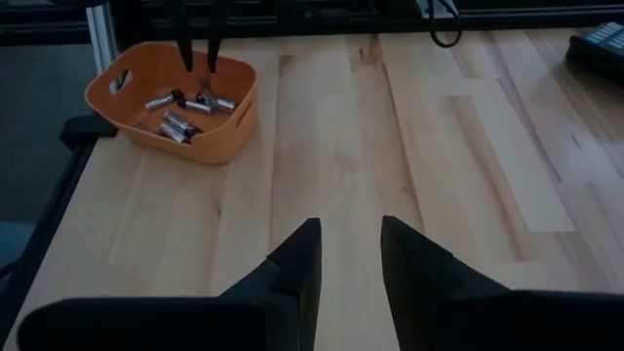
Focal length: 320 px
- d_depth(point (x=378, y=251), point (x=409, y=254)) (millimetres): 197
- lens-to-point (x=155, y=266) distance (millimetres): 268
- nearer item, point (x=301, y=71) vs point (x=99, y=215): point (x=99, y=215)
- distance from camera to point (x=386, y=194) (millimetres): 304
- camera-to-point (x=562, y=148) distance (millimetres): 331
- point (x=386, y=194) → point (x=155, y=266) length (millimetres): 215
